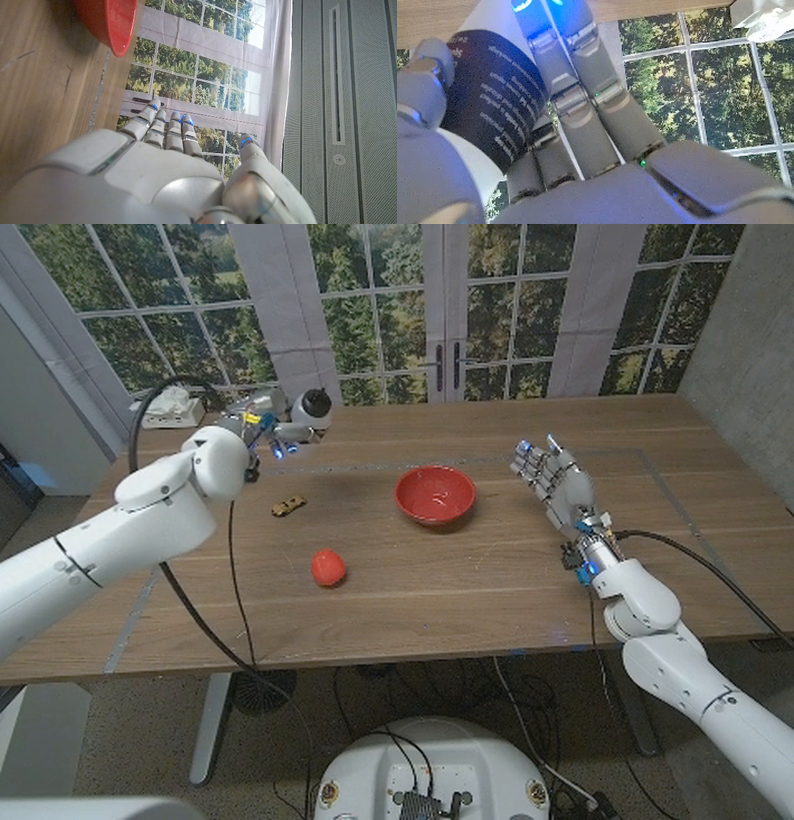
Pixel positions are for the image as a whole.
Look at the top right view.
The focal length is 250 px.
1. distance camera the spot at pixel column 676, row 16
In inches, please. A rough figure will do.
I'd say 22 inches.
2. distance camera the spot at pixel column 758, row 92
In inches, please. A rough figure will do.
I'd say 21 inches.
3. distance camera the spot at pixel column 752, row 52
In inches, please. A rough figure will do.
I'd say 22 inches.
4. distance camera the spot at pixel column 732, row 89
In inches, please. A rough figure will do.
I'd say 21 inches.
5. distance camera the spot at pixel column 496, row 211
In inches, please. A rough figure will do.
I'd say 20 inches.
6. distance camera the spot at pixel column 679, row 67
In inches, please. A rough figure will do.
I'd say 21 inches.
